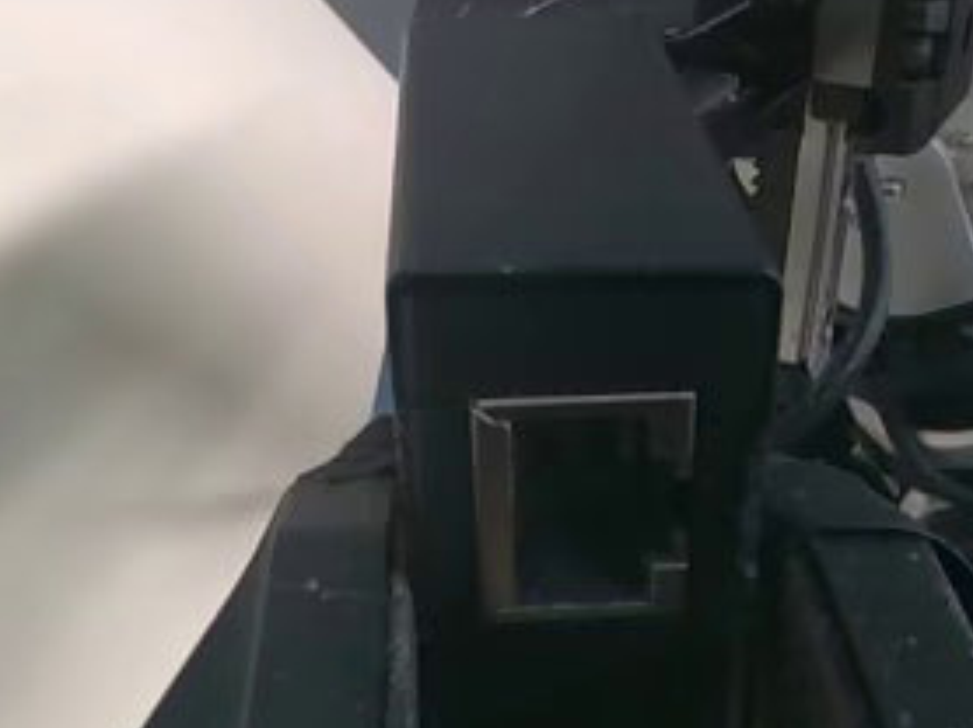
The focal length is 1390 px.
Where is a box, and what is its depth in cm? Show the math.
Location: (582, 533)
Opposite edges: (404, 509), (743, 509)
Apparent span = 743 - 404 = 339 px
Physical span: about 1.8 cm
Distance from the camera = focal length * physical span / apparent span = 1390 * 1.8 / 339 = 7.4 cm
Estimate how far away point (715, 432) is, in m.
0.073
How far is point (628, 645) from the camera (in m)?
0.077
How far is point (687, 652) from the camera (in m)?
0.077
